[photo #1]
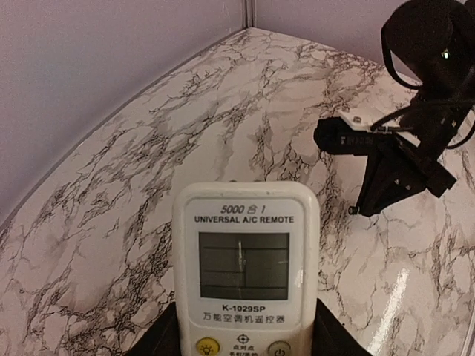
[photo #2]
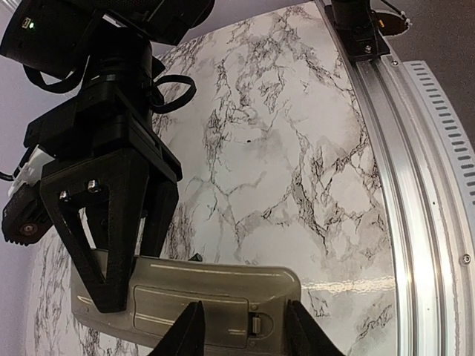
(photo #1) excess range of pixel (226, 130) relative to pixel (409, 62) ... 26.8 centimeters
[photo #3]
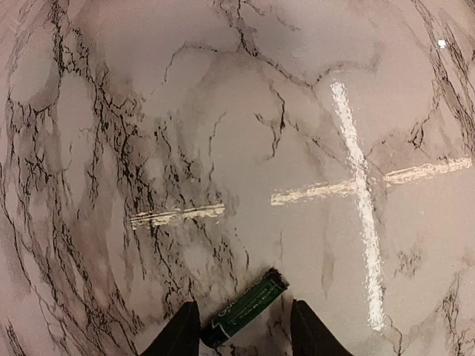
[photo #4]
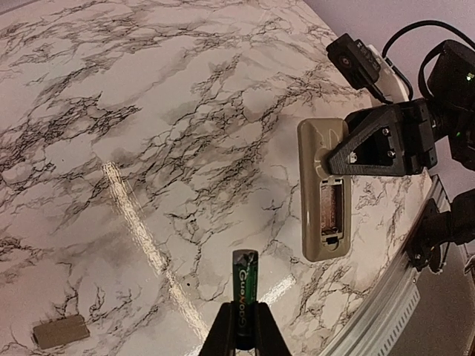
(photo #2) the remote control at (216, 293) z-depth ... 10.1 centimeters
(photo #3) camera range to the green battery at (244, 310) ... 8.6 centimeters
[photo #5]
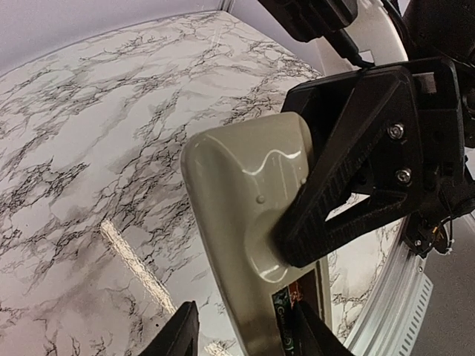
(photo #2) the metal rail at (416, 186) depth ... 21.8 centimeters
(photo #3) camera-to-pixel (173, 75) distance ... 10.6 centimeters
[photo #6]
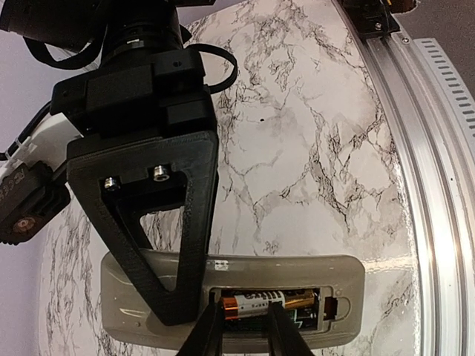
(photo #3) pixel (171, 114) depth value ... 10.4 centimeters
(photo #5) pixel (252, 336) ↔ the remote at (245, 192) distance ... 5.8 centimeters
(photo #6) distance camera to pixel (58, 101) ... 7.5 centimeters
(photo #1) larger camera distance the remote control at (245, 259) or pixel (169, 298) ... pixel (169, 298)
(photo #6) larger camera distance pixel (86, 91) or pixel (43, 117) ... pixel (43, 117)
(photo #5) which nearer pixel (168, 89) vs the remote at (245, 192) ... the remote at (245, 192)
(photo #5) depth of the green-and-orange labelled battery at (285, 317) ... 8.8 centimeters
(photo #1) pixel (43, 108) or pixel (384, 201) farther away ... pixel (43, 108)
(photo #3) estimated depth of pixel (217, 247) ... 9.9 centimeters
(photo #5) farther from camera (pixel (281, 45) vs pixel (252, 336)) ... pixel (281, 45)
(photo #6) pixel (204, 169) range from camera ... 9.5 centimeters
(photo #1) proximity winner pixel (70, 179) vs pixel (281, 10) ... pixel (70, 179)
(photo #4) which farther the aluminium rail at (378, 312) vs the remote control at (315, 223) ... the aluminium rail
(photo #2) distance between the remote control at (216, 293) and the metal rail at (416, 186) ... 23.0 centimeters
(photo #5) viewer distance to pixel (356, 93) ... 8.8 centimeters
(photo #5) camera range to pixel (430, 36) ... 10.8 centimeters
